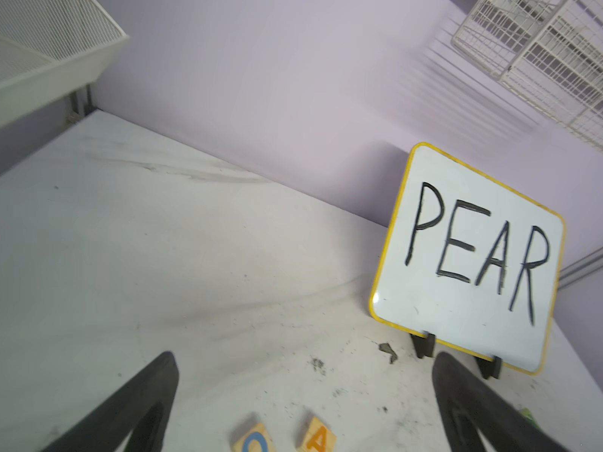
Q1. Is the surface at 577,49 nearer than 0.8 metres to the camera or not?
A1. Yes.

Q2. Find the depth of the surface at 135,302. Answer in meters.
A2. 0.279

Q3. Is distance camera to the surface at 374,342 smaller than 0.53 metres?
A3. Yes.

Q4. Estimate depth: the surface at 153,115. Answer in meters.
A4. 0.467

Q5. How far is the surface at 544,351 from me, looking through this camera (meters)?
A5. 0.439

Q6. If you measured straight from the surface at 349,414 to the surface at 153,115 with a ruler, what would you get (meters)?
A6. 0.537

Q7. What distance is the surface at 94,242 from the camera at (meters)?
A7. 0.300

